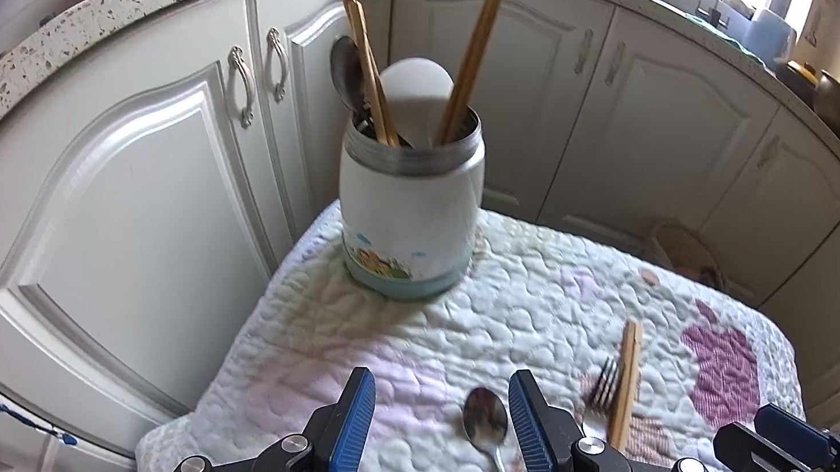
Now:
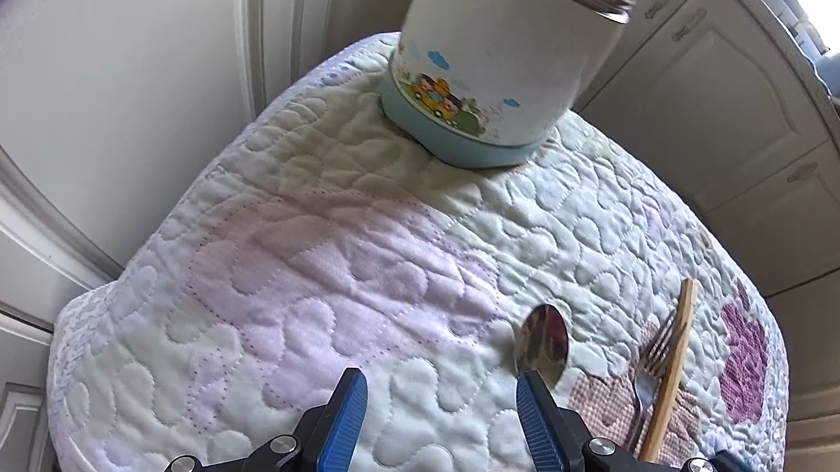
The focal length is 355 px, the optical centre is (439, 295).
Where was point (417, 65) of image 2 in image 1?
[355, 243]
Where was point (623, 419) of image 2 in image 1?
hidden
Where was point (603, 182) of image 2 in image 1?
[532, 271]
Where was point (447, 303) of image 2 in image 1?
[409, 400]
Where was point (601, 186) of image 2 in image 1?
[530, 276]
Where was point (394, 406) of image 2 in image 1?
[383, 471]
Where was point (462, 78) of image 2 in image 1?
[381, 248]
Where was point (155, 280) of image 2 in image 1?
[221, 412]
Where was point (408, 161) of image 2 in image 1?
[370, 307]
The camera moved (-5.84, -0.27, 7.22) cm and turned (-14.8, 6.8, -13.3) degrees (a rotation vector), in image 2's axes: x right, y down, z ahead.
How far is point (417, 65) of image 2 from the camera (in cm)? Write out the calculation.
Match in image 1: (355, 243)
Lens distortion: too large to triangulate
Depth: about 14.0 cm
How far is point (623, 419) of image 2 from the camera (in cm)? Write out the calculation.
Match in image 1: hidden, so can't triangulate
Depth: about 17.0 cm
